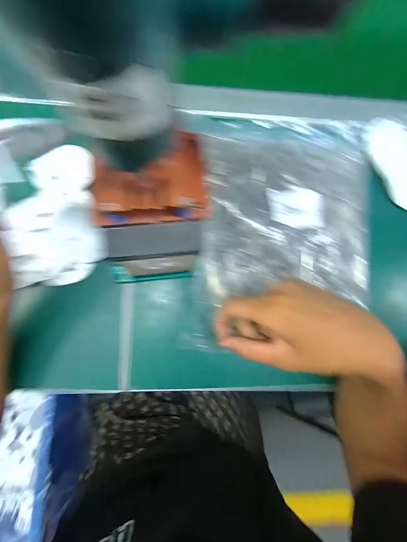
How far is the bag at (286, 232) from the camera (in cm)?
28.0
